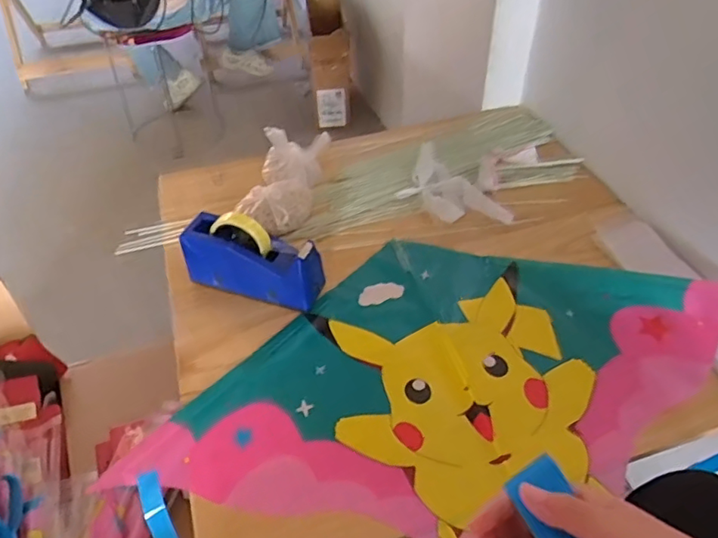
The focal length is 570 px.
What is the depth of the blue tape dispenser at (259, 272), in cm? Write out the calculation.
Opposite edges: (179, 241), (325, 282)
True size ~ 23.2 cm
Size in the image = sqrt((325 - 179)**2 + (282 - 241)**2) = 152 px
Distance from the camera = focal length * true size / size in the image = 570 * 23.2 / 152 = 87.0 cm
